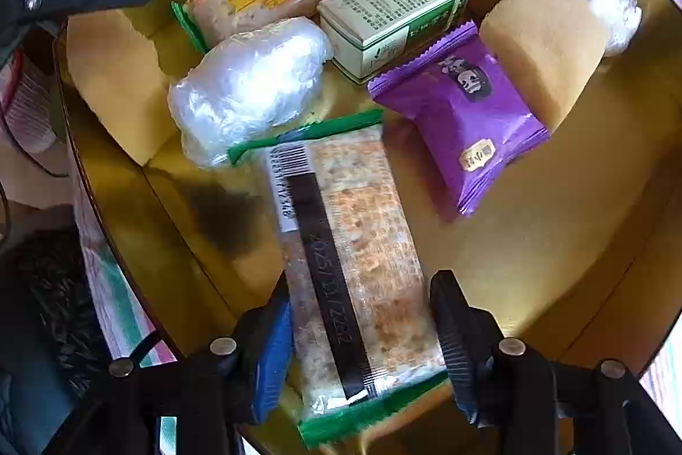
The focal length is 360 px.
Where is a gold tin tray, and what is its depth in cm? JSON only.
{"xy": [587, 247], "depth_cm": 14.5}
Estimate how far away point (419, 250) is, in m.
0.15
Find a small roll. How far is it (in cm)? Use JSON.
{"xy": [545, 36], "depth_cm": 13.5}
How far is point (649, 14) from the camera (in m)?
0.14
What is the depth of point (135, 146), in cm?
13.5
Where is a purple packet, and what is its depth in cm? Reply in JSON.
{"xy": [471, 117], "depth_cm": 12.8}
